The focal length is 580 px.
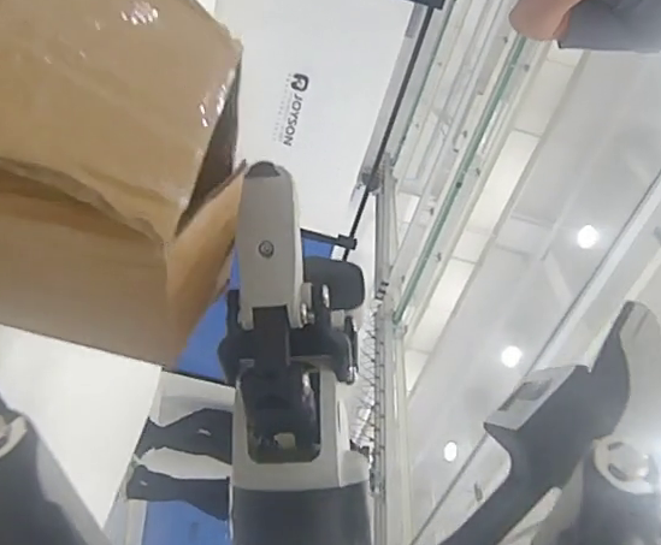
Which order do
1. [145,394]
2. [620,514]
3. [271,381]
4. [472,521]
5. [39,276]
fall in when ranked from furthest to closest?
[145,394]
[472,521]
[271,381]
[39,276]
[620,514]

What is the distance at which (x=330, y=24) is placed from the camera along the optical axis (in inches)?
114.88

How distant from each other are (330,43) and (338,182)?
783mm

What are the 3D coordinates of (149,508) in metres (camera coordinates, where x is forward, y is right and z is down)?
(5.186, -1.656, 2.165)

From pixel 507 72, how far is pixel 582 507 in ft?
17.73

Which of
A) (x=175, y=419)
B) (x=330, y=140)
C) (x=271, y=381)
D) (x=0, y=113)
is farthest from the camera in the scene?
(x=175, y=419)

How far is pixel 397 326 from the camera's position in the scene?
253.78 inches

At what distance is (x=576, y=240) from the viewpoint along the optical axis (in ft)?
16.67

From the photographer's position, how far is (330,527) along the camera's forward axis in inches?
7.95

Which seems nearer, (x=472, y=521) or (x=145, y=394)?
(x=472, y=521)

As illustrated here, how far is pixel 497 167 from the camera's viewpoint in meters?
5.50

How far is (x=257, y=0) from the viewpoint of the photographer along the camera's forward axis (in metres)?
2.89

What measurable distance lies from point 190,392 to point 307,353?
14.740 ft

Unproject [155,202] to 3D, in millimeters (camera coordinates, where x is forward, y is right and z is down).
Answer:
(127, -39, -15)

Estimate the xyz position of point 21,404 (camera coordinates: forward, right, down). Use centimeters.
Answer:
(29.4, -16.2, 6.9)

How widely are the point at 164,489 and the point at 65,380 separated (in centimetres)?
449.1

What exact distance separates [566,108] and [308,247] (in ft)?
9.46

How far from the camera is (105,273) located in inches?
5.76

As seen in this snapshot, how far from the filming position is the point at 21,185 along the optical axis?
0.13m

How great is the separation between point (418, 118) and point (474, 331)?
228.4cm

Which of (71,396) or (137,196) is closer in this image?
(137,196)

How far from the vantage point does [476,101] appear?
5210mm
